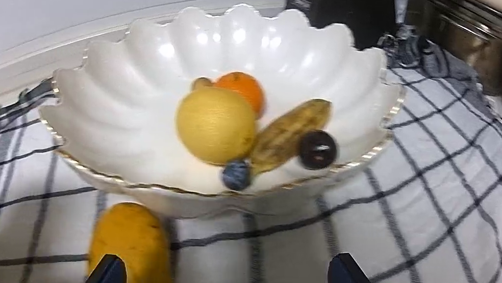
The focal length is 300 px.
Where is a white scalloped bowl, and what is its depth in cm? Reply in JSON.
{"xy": [112, 121], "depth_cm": 25.9}
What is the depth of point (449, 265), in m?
0.165
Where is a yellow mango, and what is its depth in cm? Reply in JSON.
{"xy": [128, 232], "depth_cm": 15.9}
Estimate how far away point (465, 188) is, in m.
0.209
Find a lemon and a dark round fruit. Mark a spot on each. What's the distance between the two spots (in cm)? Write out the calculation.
Lemon: at (215, 119), depth ≈ 19.1 cm
Dark round fruit: at (315, 148), depth ≈ 20.1 cm
Difference in the image plane ≈ 7.0 cm
Depth difference = 20.1 - 19.1 = 1.0 cm
Total distance = √(difference in the image plane² + depth difference²) = √(7.0² + 1.0²) = 7.1 cm
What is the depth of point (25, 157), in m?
0.258
